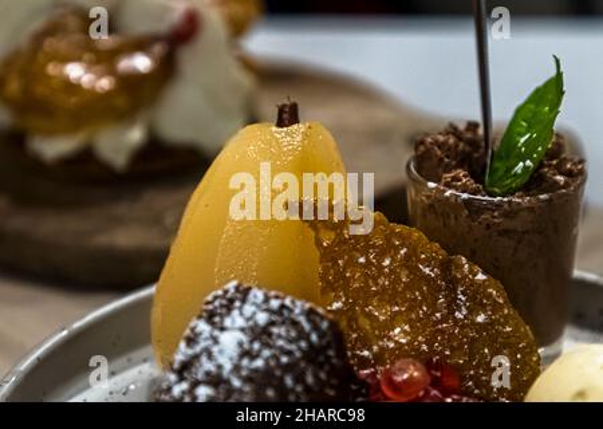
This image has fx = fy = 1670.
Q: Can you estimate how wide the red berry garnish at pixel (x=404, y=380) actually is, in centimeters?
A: 1.4 cm
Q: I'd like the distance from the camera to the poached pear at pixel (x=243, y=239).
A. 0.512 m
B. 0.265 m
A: A
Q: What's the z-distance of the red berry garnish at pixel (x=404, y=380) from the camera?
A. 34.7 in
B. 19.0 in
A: B
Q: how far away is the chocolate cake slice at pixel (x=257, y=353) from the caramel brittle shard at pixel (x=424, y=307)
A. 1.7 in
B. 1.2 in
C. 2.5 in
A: C
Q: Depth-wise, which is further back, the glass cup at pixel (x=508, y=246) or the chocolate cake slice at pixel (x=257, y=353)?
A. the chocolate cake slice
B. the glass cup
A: B
